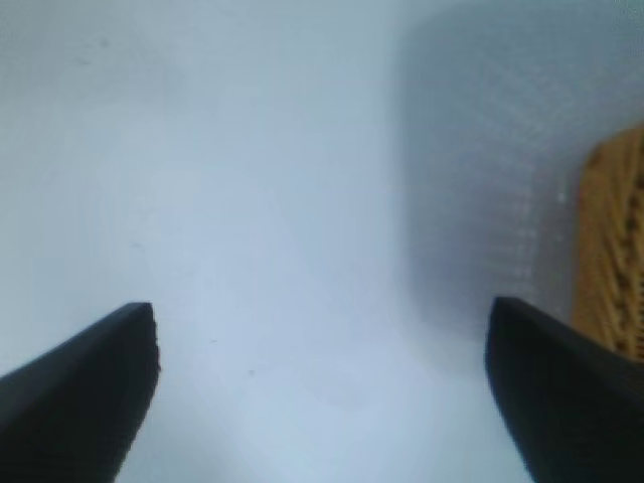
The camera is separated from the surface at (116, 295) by 28.9 cm.
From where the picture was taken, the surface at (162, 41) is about 24.7 cm away.
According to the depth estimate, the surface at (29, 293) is 28.9 cm from the camera.
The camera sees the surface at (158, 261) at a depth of 28.3 cm.
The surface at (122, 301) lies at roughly 29.1 cm from the camera.
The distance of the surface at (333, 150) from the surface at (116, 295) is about 14.5 cm.
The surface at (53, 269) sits 28.5 cm from the camera.
